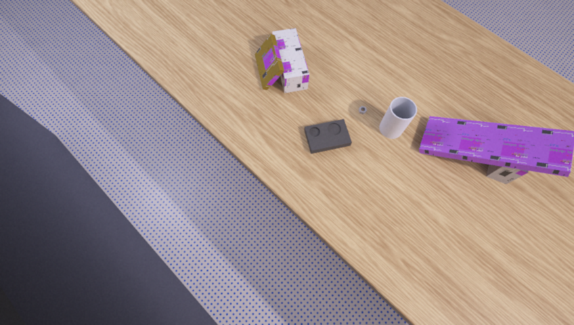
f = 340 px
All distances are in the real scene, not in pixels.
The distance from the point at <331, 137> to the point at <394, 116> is 14 centimeters.
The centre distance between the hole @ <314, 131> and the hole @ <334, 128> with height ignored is 4 centimeters.
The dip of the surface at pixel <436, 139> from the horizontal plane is 25 deg.
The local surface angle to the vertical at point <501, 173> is 0 deg.
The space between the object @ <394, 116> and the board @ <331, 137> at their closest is 8 centimeters.
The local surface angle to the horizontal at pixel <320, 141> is 0 deg.
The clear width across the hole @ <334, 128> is 3 centimeters.
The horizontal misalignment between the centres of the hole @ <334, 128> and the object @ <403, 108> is 13 centimeters.
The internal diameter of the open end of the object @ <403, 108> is 5 centimeters.
